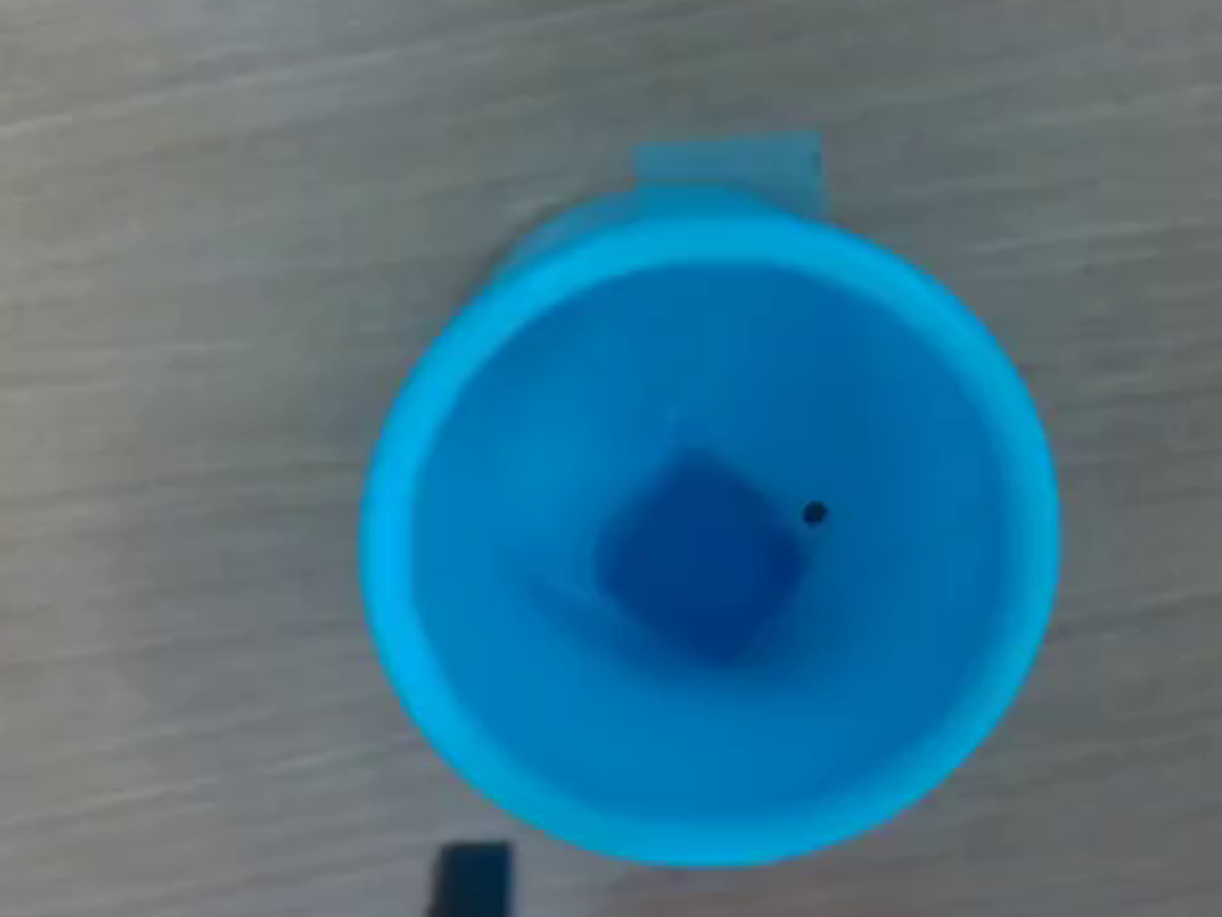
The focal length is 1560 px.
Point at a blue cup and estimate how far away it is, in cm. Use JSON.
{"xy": [709, 530], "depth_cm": 29.8}
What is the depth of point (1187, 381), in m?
0.29
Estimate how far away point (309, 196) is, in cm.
28.2
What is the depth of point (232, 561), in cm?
30.2
